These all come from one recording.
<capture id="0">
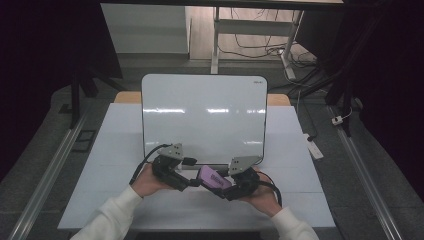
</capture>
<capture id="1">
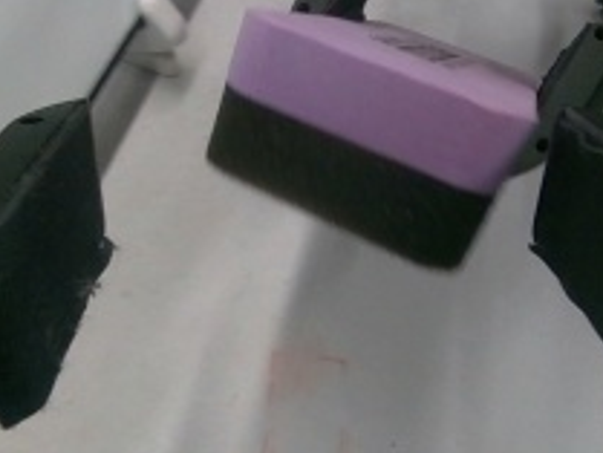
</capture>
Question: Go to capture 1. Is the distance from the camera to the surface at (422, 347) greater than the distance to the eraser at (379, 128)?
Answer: yes

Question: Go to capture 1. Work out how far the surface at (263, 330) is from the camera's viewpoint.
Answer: approx. 20.0cm

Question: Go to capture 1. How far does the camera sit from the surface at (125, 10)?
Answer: approx. 20.9cm

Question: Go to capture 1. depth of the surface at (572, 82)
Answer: approx. 13.6cm

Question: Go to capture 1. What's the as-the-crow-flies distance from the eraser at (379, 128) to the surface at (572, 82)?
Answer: approx. 5.7cm

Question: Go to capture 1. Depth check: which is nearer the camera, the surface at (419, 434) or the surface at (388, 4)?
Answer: the surface at (419, 434)

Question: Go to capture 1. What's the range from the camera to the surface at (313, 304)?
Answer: approx. 20.8cm

